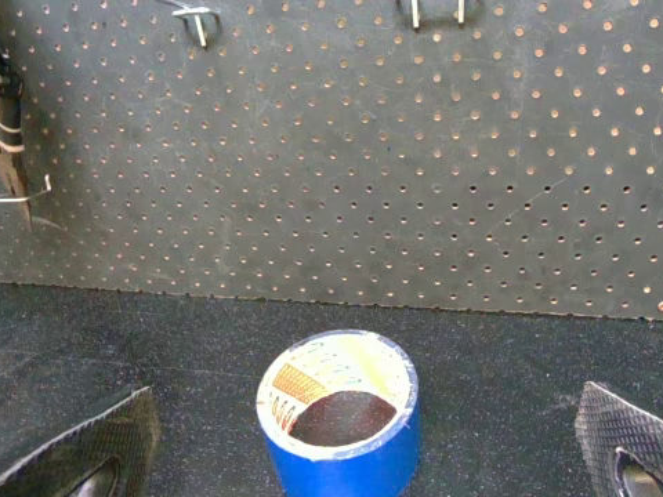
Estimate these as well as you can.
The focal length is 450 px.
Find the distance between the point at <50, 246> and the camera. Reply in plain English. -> From where the picture was taken, the point at <50, 246> is about 0.468 metres away.
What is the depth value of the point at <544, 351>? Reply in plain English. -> From where the picture was taken, the point at <544, 351> is about 0.317 metres away.
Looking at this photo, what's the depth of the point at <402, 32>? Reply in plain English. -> In this image, the depth of the point at <402, 32> is roughly 0.298 metres.
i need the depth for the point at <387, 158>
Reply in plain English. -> The point at <387, 158> is at a depth of 0.335 metres.
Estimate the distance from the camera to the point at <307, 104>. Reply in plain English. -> In this image, the depth of the point at <307, 104> is roughly 0.337 metres.
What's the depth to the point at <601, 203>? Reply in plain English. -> The picture puts the point at <601, 203> at a depth of 0.303 metres.
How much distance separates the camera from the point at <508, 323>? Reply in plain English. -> From where the picture was taken, the point at <508, 323> is about 0.347 metres away.
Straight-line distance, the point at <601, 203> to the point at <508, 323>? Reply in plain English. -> The estimated distance from the point at <508, 323> to the point at <601, 203> is 0.113 metres.
